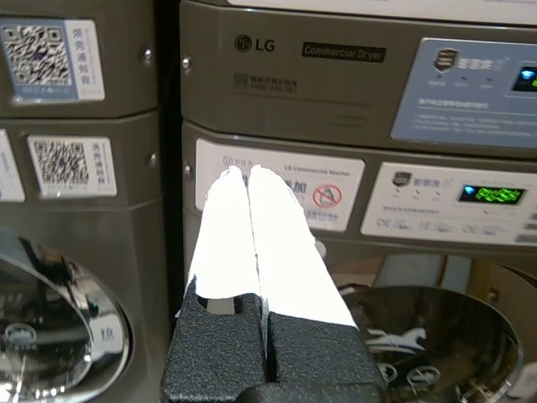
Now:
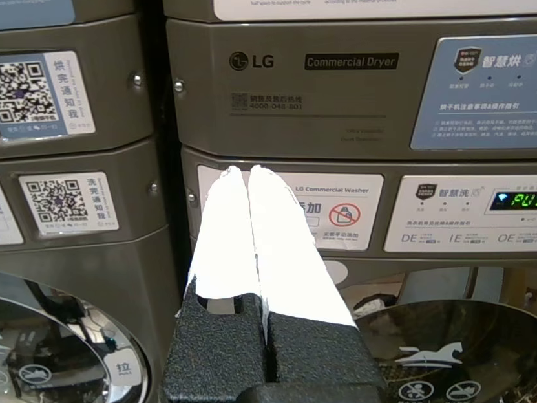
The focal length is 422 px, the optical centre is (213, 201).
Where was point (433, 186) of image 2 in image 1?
[408, 175]
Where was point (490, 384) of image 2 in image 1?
[449, 373]
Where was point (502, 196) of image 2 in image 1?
[468, 189]
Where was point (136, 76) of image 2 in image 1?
[147, 51]
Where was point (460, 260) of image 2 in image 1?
[427, 247]
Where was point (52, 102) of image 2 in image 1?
[67, 67]
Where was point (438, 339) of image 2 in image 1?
[405, 325]
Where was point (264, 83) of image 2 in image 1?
[264, 66]
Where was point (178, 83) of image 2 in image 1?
[185, 59]
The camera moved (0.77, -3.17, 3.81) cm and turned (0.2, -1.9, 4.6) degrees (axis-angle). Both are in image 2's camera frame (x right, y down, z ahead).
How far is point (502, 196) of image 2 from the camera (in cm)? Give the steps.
Same point in image 1: (468, 189)
Lens distortion: small
Without the rotation = (468, 189) rotated by (-0.2, 1.9, -4.6) degrees = (486, 169)
Shift in y = 169 - 196 = -27 px
Pixels from centre = 169 - 201 = -32 px
Depth = (focal length * move down - pixels from centre * move ahead) / shift = (422 * (-3.17) - (-32) * 3.81) / (-27) = (-1337.74 - (-121.92)) / (-27) = -1215.82 / (-27) = 45.0 cm
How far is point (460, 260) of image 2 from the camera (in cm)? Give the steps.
Same point in image 1: (427, 247)
Lens distortion: small
Without the rotation = (427, 247) rotated by (-0.2, 1.9, -4.6) degrees = (448, 231)
Shift in y = 231 - 260 = -29 px
Pixels from centre = 231 - 201 = 30 px
Depth = (focal length * move down - pixels from centre * move ahead) / shift = (422 * (-3.17) - 30 * 3.81) / (-29) = (-1337.74 - 114.3) / (-29) = -1452.04 / (-29) = 50.1 cm
